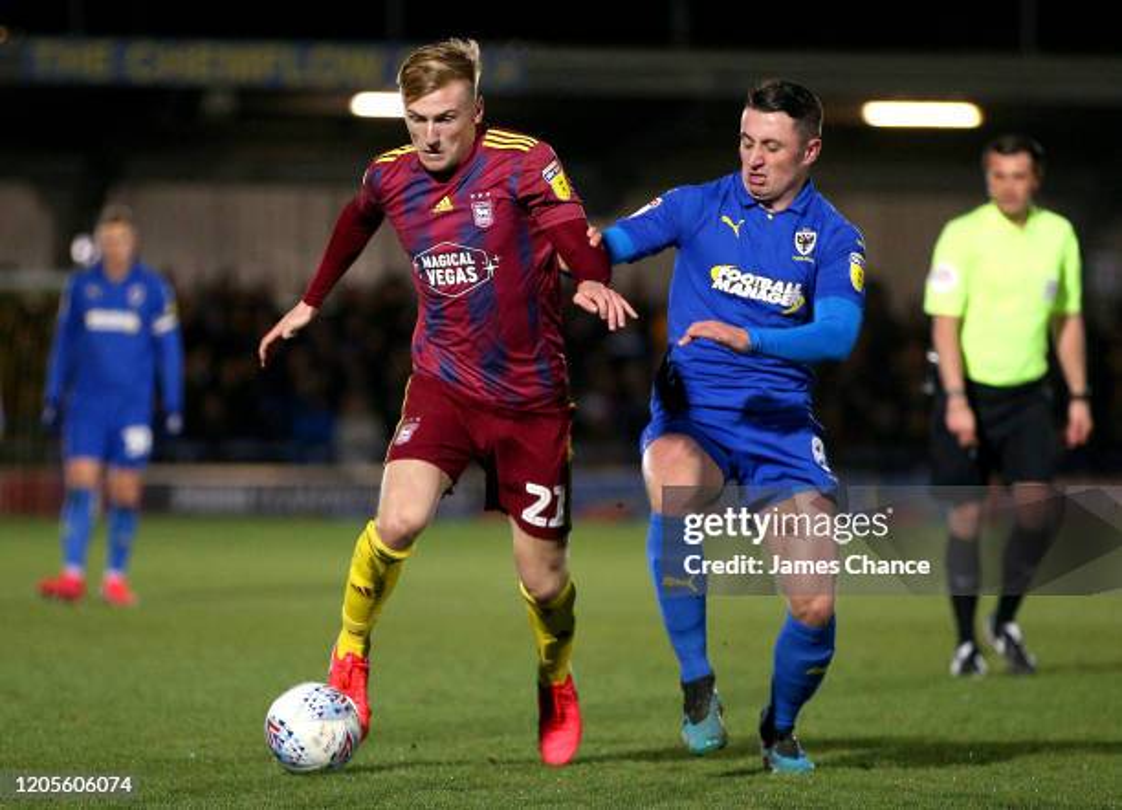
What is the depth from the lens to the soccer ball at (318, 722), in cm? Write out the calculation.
Edges: (263, 727), (360, 727)
Physical size across the line of sight ≈ 26.6 cm
Size in pixels = 360 - 263 = 97 px
Focal length ≈ 4060 px
Distance from the camera = focal length * physical size / size in pixels = 4060 * 26.6 / 97 = 1113.4 cm
